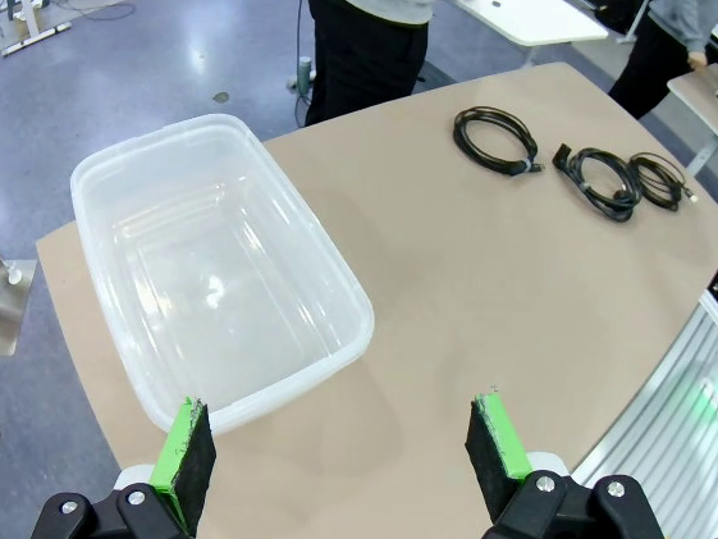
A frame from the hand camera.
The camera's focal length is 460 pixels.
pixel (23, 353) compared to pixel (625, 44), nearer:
Pixel (23, 353)
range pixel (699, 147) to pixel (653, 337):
295 cm
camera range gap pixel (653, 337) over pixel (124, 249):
8 cm
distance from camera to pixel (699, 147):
257 cm
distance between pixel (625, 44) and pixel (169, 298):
428 cm
